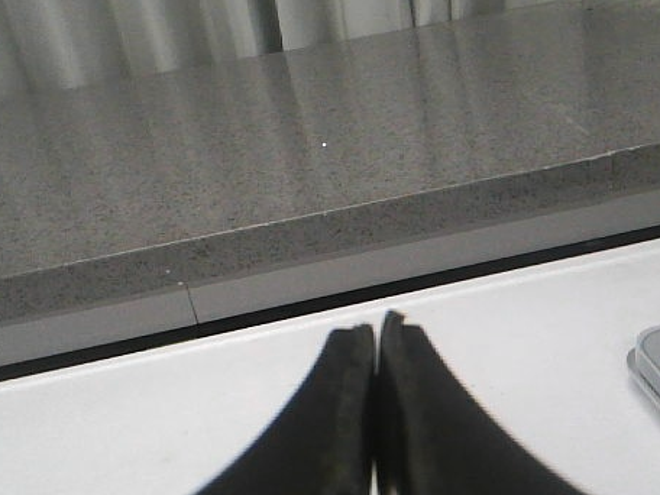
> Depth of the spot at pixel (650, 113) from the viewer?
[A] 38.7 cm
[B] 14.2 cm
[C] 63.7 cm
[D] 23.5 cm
C
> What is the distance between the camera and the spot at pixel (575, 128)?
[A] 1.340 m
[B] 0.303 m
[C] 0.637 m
C
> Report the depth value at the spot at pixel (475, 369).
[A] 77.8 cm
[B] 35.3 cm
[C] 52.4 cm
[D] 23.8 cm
C
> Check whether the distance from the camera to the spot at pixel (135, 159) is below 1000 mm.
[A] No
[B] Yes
B
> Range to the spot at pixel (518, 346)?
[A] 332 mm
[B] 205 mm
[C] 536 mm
C
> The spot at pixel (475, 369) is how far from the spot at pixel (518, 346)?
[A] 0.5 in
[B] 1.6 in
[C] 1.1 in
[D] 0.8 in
B
